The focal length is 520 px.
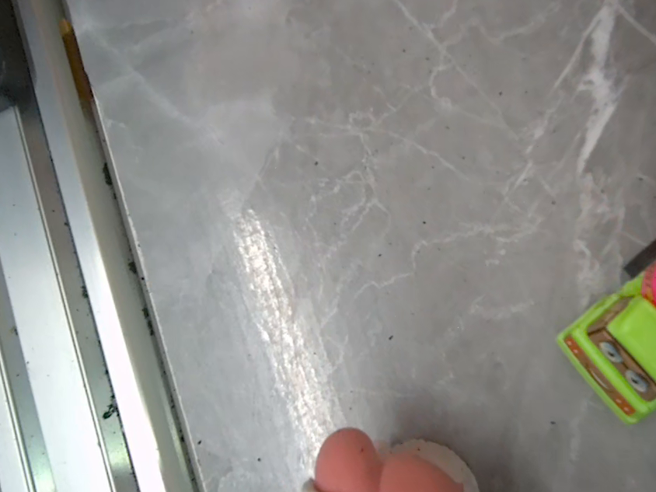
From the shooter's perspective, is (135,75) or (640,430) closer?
(640,430)

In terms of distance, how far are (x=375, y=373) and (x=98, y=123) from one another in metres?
0.134

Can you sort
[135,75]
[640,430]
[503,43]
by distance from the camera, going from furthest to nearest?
[135,75] → [503,43] → [640,430]

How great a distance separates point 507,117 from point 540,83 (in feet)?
0.048

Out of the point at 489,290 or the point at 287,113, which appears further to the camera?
the point at 287,113

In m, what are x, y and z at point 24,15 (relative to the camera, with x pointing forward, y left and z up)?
(0.223, 0.112, 0.081)

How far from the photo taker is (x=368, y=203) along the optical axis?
0.172 m

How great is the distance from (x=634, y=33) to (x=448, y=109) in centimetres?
6.2

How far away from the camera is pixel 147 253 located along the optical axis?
0.632 ft

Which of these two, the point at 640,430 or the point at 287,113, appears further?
the point at 287,113

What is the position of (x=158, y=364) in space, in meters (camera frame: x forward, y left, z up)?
(0.188, 0.056, -0.039)

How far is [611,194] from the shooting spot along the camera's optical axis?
15.0 centimetres

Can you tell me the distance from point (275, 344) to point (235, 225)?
0.040m

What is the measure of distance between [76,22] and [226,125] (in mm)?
74

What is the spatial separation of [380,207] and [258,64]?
2.58 inches

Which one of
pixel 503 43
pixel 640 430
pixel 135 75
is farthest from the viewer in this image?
pixel 135 75

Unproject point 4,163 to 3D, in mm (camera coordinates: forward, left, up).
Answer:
(217, 118, 28)

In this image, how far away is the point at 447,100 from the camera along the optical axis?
17.0 centimetres

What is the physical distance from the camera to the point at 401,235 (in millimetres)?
167

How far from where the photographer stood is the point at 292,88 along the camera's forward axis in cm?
18.6

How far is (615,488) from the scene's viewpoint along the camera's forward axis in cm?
13.7

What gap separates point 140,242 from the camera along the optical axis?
0.194 metres

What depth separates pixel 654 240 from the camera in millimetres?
144
